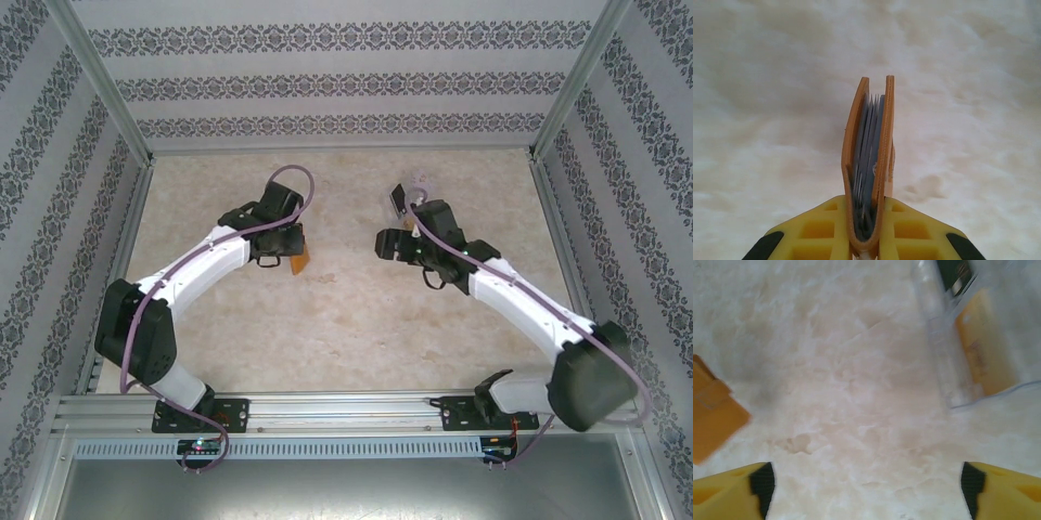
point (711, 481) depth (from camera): 7 cm
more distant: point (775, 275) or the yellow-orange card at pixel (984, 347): Point (775, 275)
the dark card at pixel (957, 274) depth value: 20 cm
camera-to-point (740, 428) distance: 25 cm
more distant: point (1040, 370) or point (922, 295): Point (922, 295)
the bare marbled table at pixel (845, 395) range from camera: 28 cm
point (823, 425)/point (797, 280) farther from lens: Point (797, 280)
